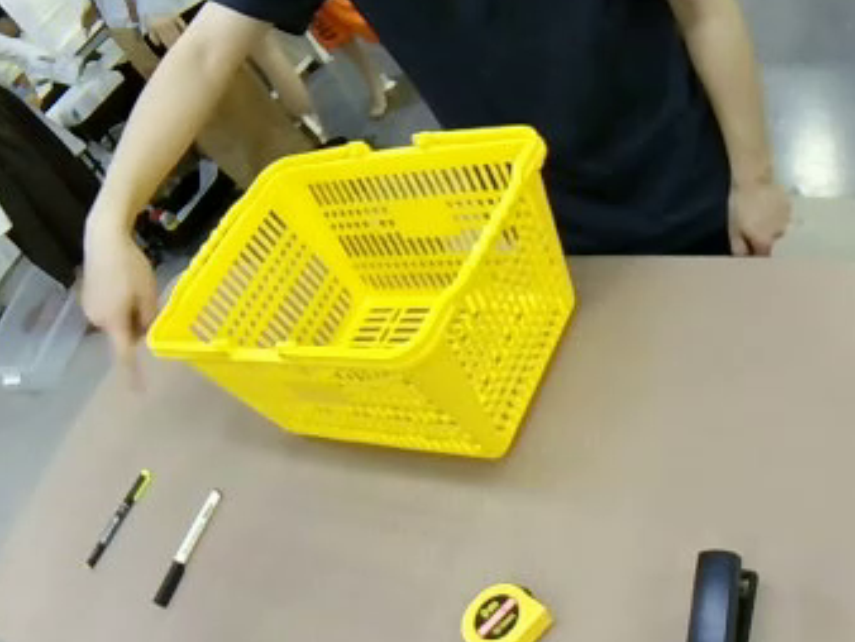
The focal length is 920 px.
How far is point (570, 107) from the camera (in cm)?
92.4
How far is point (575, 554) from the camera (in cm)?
71.2
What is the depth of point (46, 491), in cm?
108.8
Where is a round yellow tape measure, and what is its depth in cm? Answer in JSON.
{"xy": [504, 620], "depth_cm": 67.8}
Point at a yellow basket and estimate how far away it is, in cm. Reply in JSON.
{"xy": [380, 299], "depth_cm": 100.1}
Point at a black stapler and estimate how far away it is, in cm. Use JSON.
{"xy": [724, 590], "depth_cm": 58.7}
